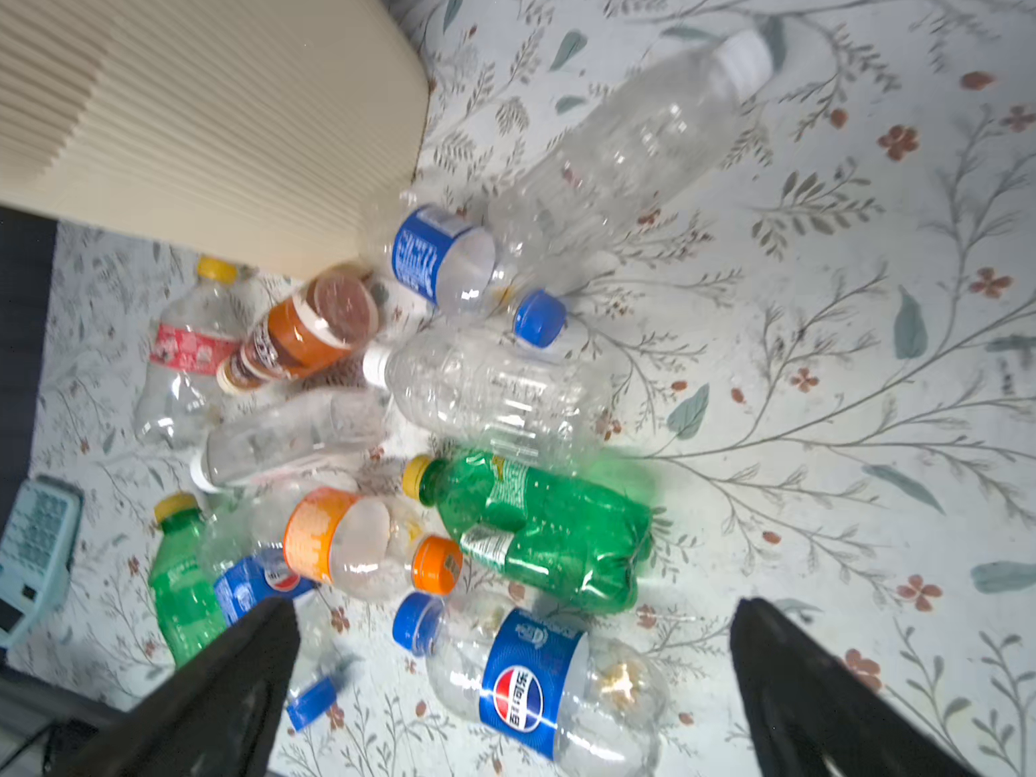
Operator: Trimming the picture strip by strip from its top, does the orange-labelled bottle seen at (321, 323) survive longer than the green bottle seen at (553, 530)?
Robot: no
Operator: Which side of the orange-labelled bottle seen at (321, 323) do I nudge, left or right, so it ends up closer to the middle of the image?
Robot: left
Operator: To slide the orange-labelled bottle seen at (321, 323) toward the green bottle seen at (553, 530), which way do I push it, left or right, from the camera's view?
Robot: right
